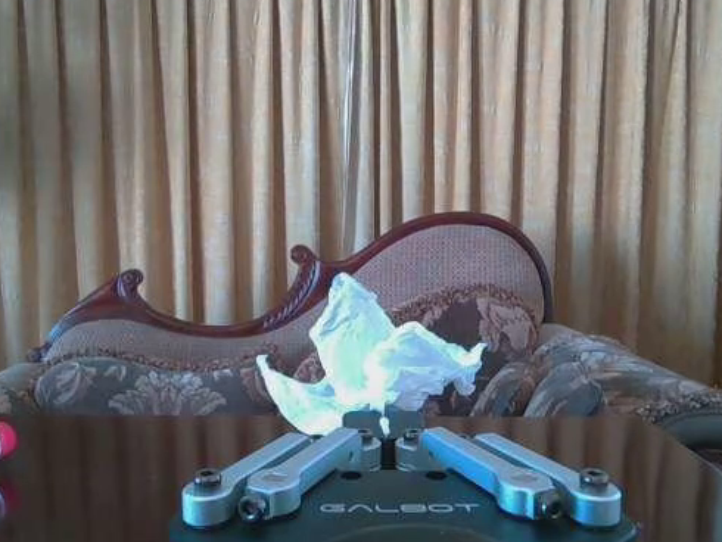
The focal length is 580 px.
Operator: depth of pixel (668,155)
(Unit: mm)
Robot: 2439 millimetres
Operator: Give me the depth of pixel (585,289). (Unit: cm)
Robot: 246 centimetres
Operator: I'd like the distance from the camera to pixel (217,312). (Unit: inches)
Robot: 95 inches
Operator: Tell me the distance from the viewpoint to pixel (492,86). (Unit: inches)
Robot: 95 inches
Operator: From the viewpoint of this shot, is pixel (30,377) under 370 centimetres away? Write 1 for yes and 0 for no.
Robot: 1
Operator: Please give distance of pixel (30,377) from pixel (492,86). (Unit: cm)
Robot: 201 centimetres
